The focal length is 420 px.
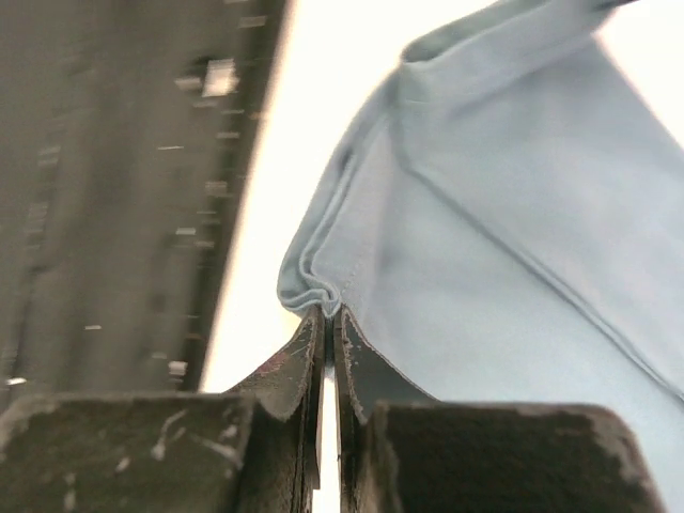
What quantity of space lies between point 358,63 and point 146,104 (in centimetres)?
9.3

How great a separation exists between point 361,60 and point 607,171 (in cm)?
15.1

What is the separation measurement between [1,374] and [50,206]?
0.068 meters

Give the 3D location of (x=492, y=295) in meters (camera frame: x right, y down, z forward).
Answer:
(0.079, 0.019, 0.219)

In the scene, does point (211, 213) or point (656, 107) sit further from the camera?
point (656, 107)

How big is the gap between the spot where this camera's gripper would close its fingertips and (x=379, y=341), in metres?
0.062

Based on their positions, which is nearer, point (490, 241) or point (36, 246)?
point (36, 246)

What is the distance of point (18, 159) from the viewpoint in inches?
6.16

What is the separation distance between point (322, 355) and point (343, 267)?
0.093 meters

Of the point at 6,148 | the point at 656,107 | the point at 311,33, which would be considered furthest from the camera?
the point at 656,107

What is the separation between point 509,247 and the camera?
0.713 ft

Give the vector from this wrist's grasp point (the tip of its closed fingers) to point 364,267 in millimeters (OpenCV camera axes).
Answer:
(14, -17, 48)

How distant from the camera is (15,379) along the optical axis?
16.2cm

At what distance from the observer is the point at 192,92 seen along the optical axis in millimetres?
171

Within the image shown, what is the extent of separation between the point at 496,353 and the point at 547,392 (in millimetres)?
41

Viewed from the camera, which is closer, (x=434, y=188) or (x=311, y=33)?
(x=311, y=33)

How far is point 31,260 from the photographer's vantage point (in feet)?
0.525

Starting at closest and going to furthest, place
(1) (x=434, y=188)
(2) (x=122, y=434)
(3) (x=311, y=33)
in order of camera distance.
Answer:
(2) (x=122, y=434) → (3) (x=311, y=33) → (1) (x=434, y=188)

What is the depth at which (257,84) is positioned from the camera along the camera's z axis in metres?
0.179

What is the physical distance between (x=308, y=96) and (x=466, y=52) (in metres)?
0.077

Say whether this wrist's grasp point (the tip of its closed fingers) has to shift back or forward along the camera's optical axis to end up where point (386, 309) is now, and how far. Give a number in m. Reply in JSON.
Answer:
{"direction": "forward", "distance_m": 0.055}

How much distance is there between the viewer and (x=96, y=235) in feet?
0.543

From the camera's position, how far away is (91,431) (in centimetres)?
3.2

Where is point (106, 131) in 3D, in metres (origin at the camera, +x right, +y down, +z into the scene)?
(-0.093, -0.051, 0.163)

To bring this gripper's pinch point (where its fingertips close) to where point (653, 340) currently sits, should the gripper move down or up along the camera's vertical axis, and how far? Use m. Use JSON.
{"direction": "down", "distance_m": 0.027}

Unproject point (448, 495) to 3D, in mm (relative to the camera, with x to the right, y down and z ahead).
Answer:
(8, 17, 30)

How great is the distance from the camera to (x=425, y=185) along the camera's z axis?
205 millimetres
